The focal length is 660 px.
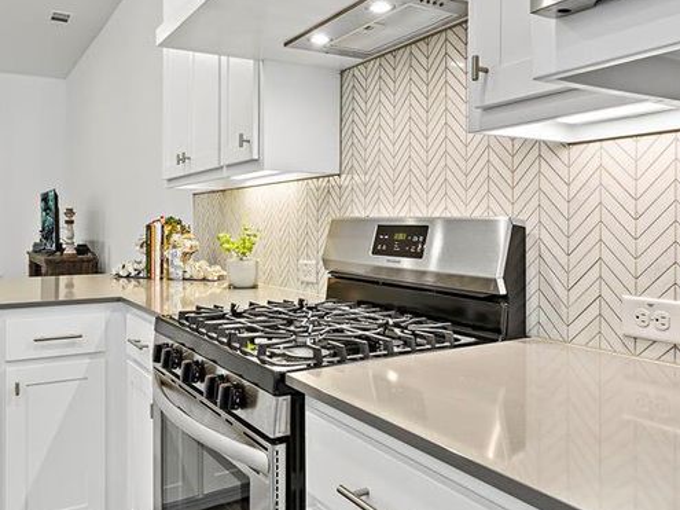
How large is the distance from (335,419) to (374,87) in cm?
135

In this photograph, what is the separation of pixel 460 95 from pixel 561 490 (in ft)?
4.23

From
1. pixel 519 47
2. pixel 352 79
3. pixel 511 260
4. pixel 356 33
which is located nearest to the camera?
pixel 519 47

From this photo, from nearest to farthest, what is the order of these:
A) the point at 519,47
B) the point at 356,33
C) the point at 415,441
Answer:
the point at 415,441, the point at 519,47, the point at 356,33

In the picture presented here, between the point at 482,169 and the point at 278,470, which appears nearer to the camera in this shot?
the point at 278,470

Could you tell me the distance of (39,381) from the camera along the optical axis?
2.27 metres

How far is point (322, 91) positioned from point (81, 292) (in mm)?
1217

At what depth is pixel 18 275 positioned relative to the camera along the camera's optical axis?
21.9 feet

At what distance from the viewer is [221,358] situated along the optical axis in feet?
4.61

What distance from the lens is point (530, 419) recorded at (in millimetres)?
928

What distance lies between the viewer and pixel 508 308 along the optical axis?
1.55 meters

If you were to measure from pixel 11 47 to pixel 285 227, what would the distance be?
14.5 feet

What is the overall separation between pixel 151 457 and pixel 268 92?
1244 millimetres

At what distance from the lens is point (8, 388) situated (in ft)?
7.28

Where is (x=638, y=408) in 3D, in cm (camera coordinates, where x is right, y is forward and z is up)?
(45, 99, -23)

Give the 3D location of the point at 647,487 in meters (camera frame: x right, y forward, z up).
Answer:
(0.32, 0.69, -0.25)

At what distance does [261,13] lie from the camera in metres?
1.74

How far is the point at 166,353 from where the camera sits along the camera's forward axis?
1.73m

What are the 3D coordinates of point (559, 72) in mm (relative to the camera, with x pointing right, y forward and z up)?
(303, 935, 251)

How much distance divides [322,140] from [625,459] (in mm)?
1685

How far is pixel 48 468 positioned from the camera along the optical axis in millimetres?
2302

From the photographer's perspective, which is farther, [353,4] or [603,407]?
[353,4]

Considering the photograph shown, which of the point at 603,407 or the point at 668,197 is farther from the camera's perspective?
the point at 668,197
